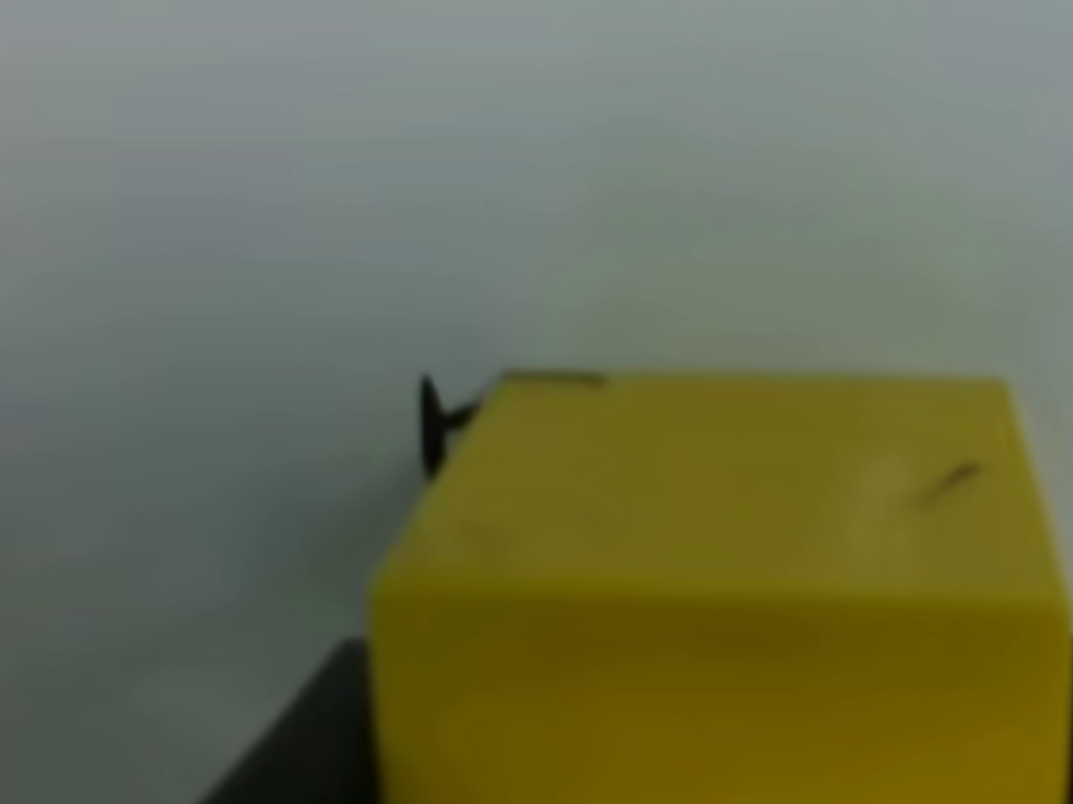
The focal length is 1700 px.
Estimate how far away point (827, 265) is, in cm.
14.7
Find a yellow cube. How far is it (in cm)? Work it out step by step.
Pixel: (722, 643)
Opposite edges: (376, 687), (1071, 687)
Apparent size = 1071 - 376 = 695 px
Actual size ≈ 3.9 cm
Distance from the camera = focal length · actual size / apparent size = 1700 · 3.9 / 695 = 9.5 cm
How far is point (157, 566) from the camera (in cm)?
15.6
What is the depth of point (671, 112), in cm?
14.4
